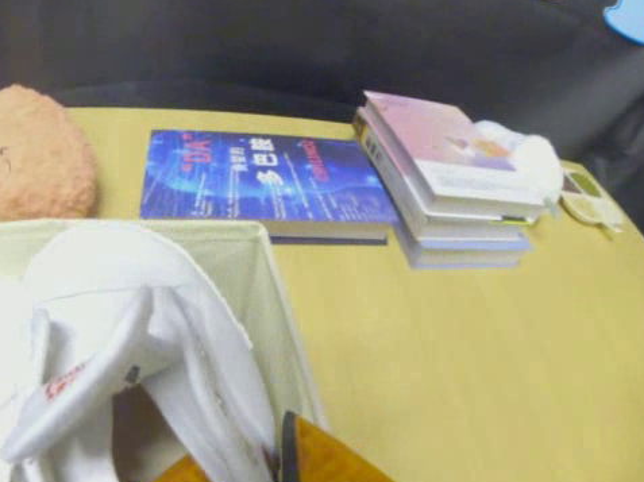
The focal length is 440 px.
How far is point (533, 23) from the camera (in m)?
0.615
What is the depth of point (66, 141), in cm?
36.5
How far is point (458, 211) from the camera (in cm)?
42.7
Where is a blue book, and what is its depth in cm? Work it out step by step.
Pixel: (297, 184)
Endpoints: (145, 179), (384, 193)
Size in pixels = √((384 − 145)² + (193 − 179)²) = 239 px
Physical size ≈ 25.5 cm
Distance from the camera = focal length × physical size ÷ size in pixels = 440 × 25.5 ÷ 239 = 46.9 cm
